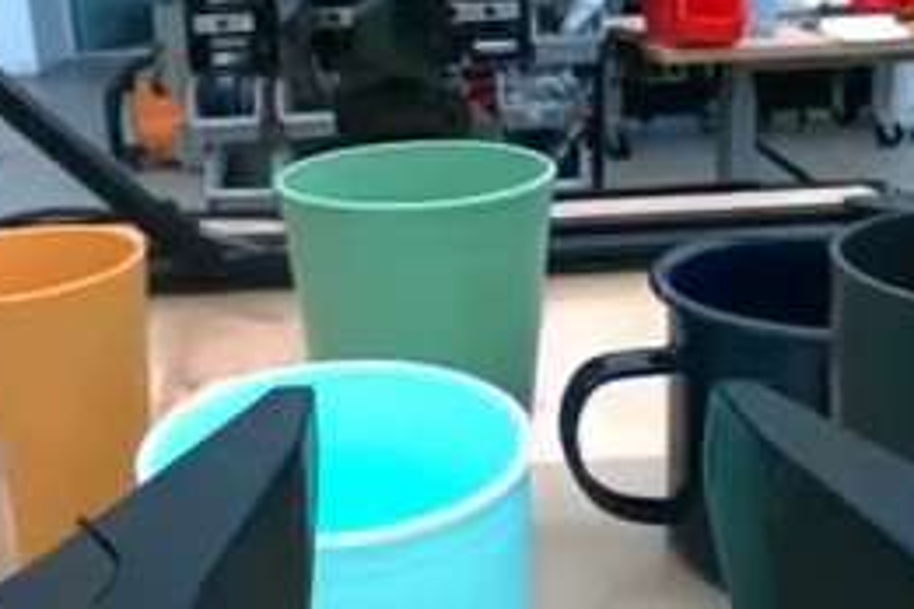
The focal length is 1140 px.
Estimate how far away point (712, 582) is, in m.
0.342
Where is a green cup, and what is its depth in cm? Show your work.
Location: (414, 215)
Edge pixels: (291, 252), (542, 277)
Size in pixels = √((542 − 291)² + (277 − 252)²) = 252 px
Actual size ≈ 7.4 cm
Depth = focal length × actual size / size in pixels = 1140 × 7.4 / 252 = 33.5 cm
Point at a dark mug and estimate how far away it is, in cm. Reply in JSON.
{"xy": [758, 285], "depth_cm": 38.4}
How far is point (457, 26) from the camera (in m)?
0.577
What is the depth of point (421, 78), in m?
0.568
